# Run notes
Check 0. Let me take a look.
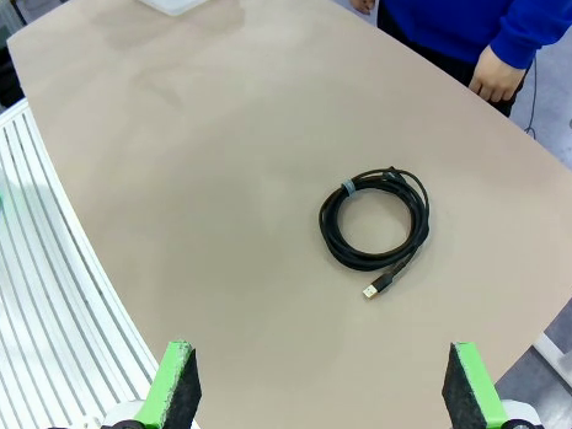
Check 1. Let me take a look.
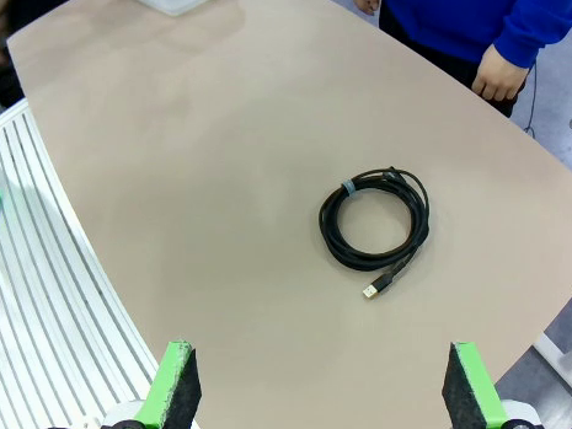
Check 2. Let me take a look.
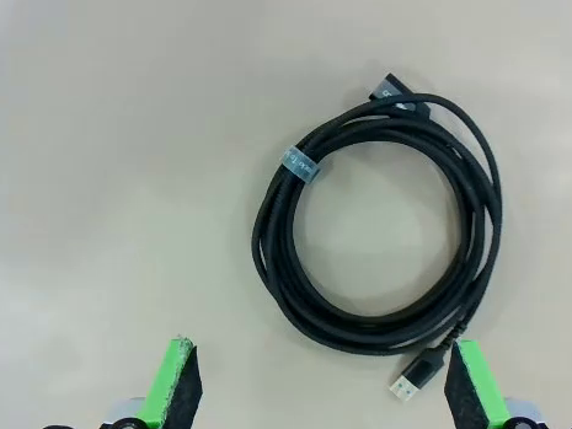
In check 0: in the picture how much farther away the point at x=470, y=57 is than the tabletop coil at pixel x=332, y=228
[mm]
296 mm
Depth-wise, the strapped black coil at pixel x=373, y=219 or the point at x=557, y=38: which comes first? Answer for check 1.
The strapped black coil at pixel x=373, y=219
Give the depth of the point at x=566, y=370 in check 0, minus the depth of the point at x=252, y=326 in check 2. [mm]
921 mm
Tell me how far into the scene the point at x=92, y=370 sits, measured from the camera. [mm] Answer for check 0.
608 mm
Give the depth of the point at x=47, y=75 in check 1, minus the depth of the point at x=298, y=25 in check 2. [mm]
547 mm
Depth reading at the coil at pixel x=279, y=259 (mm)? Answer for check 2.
221 mm
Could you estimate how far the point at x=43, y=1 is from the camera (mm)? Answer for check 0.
2614 mm
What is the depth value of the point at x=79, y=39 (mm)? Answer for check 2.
237 mm
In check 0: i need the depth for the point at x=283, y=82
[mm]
689 mm
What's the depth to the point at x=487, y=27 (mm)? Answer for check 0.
735 mm
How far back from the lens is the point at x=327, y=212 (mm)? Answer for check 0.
531 mm
